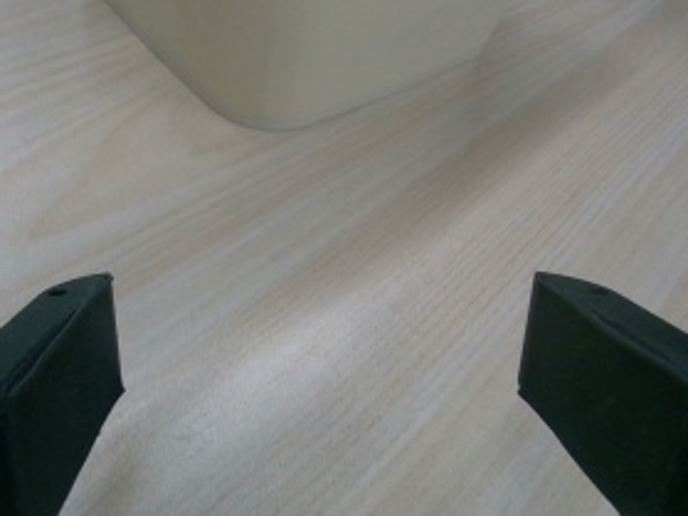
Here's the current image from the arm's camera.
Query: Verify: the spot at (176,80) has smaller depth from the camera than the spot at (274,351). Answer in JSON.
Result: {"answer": false}
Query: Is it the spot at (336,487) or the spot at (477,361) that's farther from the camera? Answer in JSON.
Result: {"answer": "spot at (477,361)"}
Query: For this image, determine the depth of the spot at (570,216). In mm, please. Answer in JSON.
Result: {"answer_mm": 193}
